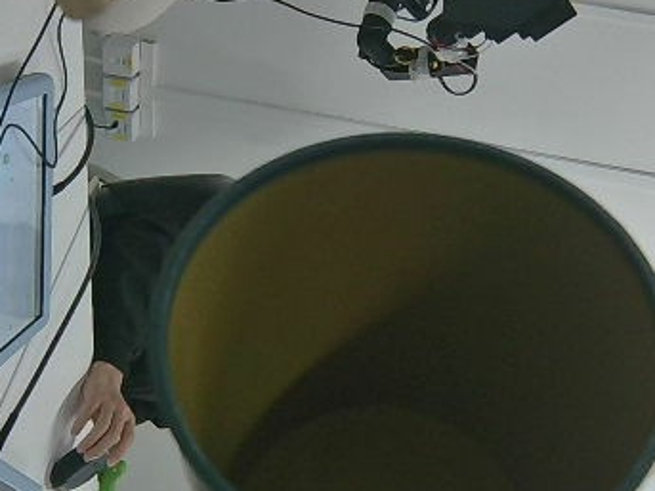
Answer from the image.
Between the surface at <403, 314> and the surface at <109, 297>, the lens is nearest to the surface at <403, 314>.
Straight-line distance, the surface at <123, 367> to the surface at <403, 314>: 1290 mm.
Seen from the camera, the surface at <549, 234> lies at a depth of 148 mm.
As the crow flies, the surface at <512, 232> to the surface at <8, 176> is 814 mm.
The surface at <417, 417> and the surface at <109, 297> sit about 1279 mm from each other.
